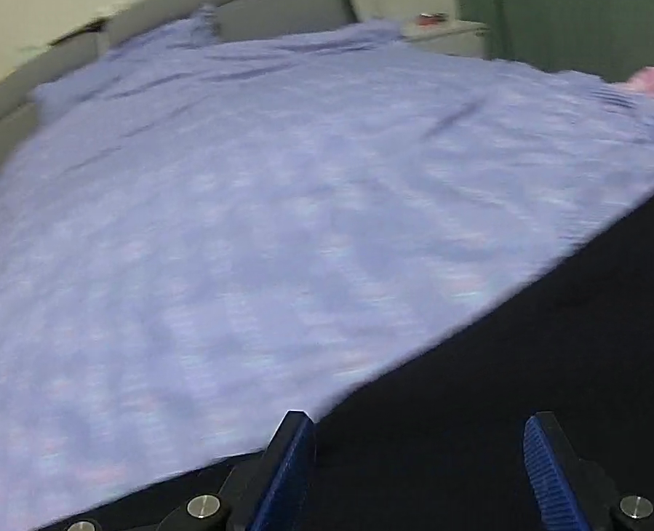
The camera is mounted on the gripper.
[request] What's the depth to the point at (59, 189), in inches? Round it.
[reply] 34 inches.
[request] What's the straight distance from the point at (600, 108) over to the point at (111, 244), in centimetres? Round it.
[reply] 68 centimetres.
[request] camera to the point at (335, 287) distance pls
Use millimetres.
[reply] 358 millimetres.
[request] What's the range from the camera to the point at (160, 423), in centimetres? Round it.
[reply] 29 centimetres.
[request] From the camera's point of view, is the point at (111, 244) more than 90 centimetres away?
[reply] No.
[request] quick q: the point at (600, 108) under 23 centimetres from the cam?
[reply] No.
